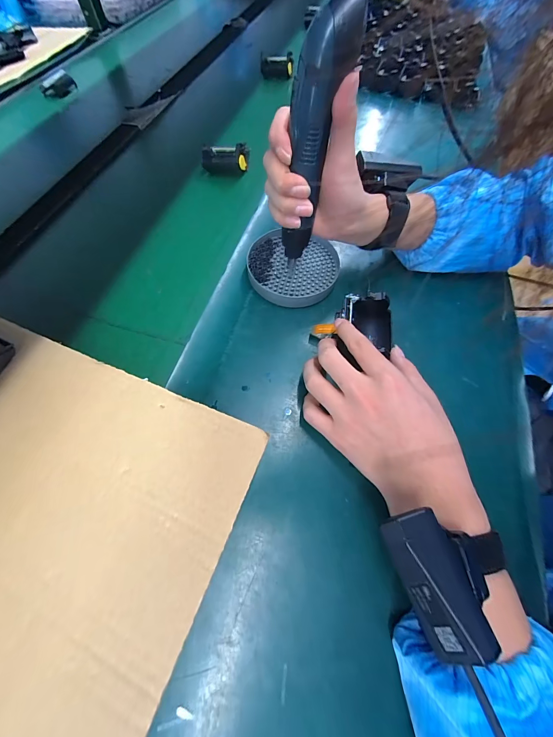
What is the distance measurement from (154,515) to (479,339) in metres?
0.378

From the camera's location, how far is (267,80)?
616mm

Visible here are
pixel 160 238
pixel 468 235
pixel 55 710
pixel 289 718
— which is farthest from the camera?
pixel 160 238

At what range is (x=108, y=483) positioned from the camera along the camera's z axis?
0.755 feet

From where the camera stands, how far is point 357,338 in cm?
28.0

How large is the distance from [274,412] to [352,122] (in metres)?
0.258

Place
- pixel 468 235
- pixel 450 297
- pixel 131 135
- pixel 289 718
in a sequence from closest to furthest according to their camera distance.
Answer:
1. pixel 289 718
2. pixel 468 235
3. pixel 450 297
4. pixel 131 135

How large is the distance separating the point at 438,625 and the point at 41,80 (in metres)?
1.057

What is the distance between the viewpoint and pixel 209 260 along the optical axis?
40.4cm

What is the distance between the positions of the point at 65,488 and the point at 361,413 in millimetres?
231

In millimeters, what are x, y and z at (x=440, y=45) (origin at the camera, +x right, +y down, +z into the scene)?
(349, -694, 579)

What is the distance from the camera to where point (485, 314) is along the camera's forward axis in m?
0.374

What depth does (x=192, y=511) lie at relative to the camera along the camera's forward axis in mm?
221

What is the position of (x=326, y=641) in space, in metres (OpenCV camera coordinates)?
(0.035, 0.196, 0.248)

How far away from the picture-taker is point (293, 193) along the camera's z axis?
0.841ft

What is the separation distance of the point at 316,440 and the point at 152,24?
126.0cm

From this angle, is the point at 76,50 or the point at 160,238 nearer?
the point at 160,238

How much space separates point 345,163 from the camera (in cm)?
24.0

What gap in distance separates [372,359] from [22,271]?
0.453 m

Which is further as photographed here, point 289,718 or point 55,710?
point 289,718

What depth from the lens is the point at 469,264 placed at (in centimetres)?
36.3

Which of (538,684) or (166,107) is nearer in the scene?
(538,684)

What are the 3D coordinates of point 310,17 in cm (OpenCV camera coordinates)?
(9.0, -94.6, 70.7)
